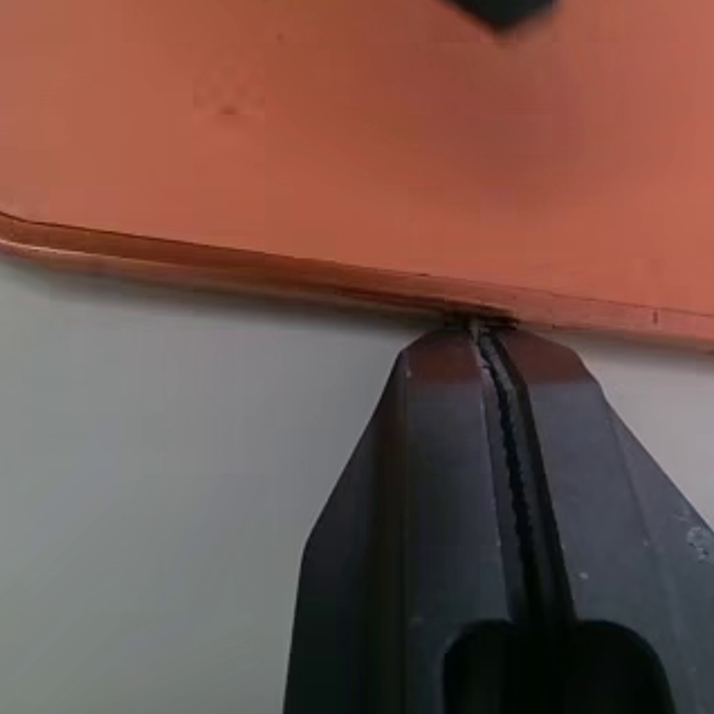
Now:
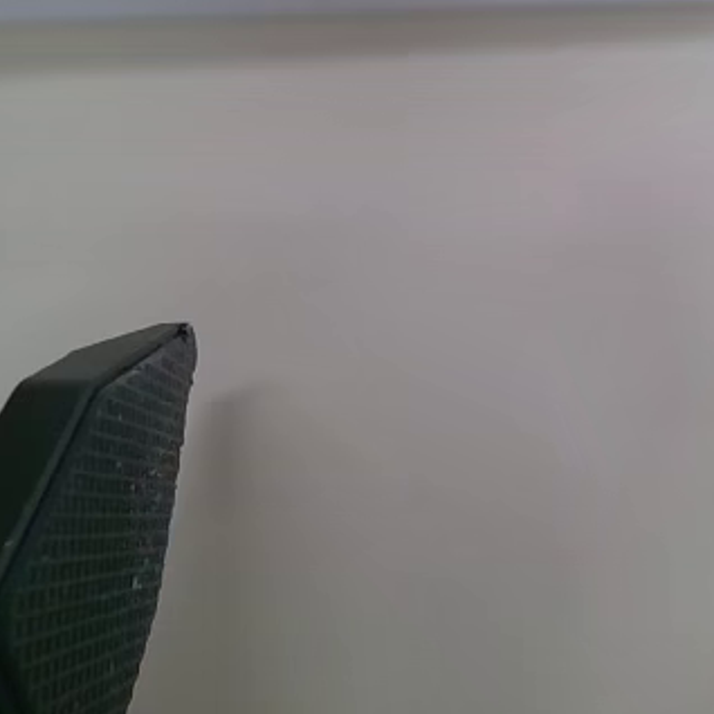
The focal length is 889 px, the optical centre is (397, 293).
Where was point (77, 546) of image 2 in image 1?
on the gripper
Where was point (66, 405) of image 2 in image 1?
on the gripper
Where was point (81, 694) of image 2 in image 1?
on the gripper
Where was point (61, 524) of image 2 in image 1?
on the gripper
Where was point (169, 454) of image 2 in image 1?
on the gripper
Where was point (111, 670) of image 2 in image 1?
on the gripper
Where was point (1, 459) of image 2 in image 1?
on the gripper
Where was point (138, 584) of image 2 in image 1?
on the gripper
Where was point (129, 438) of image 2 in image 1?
on the gripper
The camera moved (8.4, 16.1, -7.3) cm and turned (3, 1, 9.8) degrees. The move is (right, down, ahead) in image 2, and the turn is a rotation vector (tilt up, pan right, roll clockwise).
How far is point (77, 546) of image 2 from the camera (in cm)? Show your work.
In image 1: it moves with the camera, so can't triangulate
Depth by eye ~ 6.6 cm
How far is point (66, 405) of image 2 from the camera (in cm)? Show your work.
In image 1: it moves with the camera, so can't triangulate
Depth by eye ~ 7.0 cm
